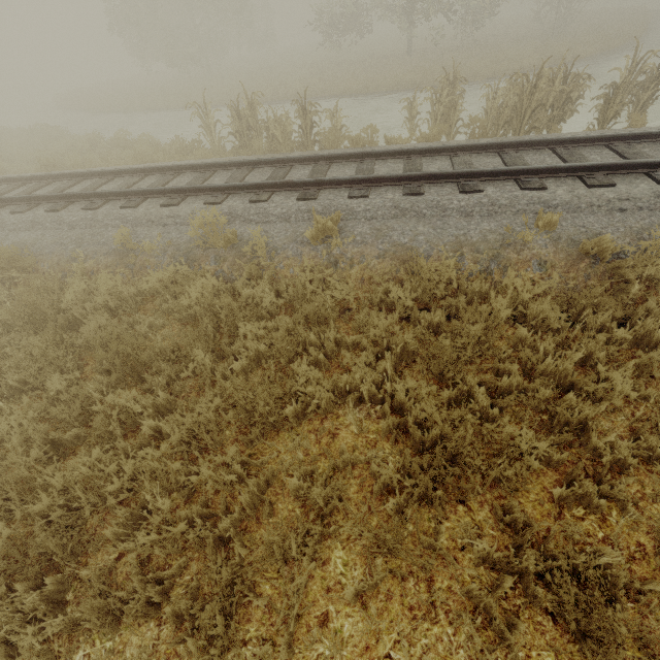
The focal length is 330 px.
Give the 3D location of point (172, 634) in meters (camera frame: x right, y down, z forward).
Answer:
(-1.17, 2.27, 2.46)

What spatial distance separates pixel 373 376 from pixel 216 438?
5.86 ft

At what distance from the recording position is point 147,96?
2258cm

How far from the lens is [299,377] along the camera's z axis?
3861mm

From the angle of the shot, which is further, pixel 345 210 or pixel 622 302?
pixel 345 210

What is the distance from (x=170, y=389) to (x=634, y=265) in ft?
20.4

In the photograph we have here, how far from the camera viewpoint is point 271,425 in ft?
11.7

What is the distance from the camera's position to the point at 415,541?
273 centimetres

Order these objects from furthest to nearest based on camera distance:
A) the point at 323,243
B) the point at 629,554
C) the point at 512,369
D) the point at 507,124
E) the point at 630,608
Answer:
the point at 507,124, the point at 323,243, the point at 512,369, the point at 629,554, the point at 630,608

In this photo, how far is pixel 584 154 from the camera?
649 centimetres

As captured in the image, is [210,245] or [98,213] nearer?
[210,245]

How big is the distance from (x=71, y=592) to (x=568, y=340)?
5492 millimetres

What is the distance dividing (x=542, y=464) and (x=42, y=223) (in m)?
9.93

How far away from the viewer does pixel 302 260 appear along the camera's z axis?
5.33m

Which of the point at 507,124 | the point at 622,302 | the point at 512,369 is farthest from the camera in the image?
the point at 507,124

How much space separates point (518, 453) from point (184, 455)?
10.3 ft

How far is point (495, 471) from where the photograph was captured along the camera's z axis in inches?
103

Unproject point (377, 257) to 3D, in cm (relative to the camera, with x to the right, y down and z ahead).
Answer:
(74, -112, 511)

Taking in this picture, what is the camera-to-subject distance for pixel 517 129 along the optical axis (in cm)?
885

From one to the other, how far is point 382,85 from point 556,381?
20.1 metres

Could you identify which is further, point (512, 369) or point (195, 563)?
point (512, 369)

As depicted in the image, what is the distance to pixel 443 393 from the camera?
3.39 metres

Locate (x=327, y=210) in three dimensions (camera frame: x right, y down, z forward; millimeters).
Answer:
(-47, -2178, 6035)
